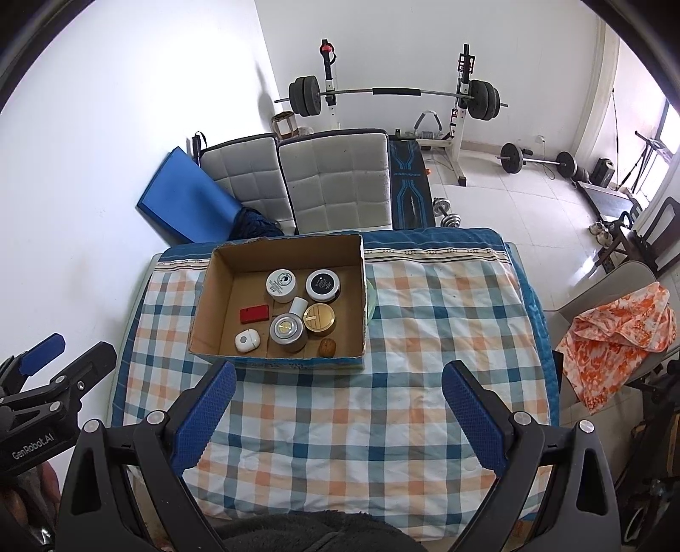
Range to the surface at column 434, row 83? Answer in a sentence.
It's roughly 57.4 in from the lens.
Camera distance of the surface at column 270, row 136? Answer in a sentence.
The camera is 33.4 in from the surface at column 270, row 136.
Of the two, the surface at column 483, row 162 and the surface at column 387, row 86, which one is farther back? Answer in a sentence.
My answer is the surface at column 483, row 162.
camera to the surface at column 295, row 282 distance pls
Tell me briefly.
Somewhere near 22.2 in.
distance camera the surface at column 366, row 227
Tell me briefly.
41.7 in or so.
How far from the camera would you say the surface at column 308, row 232 is? Tell me briefly.
42.7 in from the camera.
